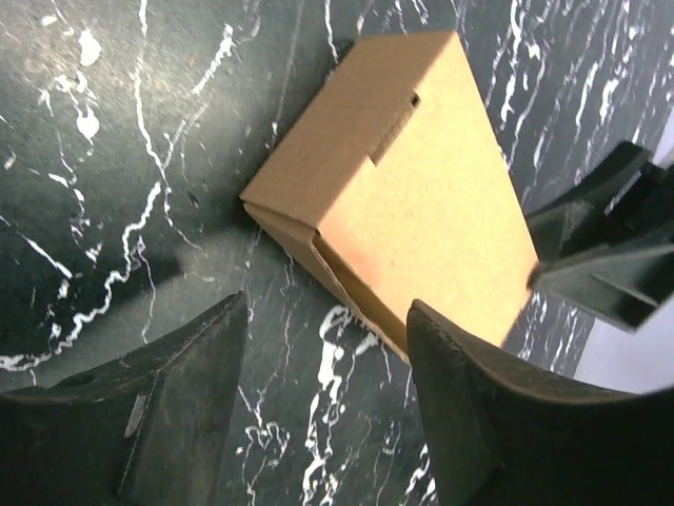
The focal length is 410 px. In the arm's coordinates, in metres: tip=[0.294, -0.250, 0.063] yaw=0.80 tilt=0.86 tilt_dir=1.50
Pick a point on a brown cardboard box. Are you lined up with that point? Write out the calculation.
Brown cardboard box: pixel (384, 190)
Where the gripper would land, going straight down: (252, 268)
Offset right in the image ≈ 0.025 m
Offset up in the image ≈ 0.041 m
Image right, in the arm's axes = (cos(yaw), sin(yaw)) = (cos(0.80), sin(0.80)) = (0.697, 0.717)
Image up, in the arm's axes = (-sin(yaw), cos(yaw)) = (-0.717, 0.697)
Move = offset right × image right + offset up × image up = 0.025 × (0.697, 0.717) + 0.041 × (-0.717, 0.697) = (-0.012, 0.047) m
Goal = tip + move = (0.294, -0.250) + (-0.012, 0.047) = (0.282, -0.203) m
Distance to move = √((-0.012)² + 0.047²) = 0.049 m
Lined up (within 0.02 m)? 0.049 ≥ 0.02, so no
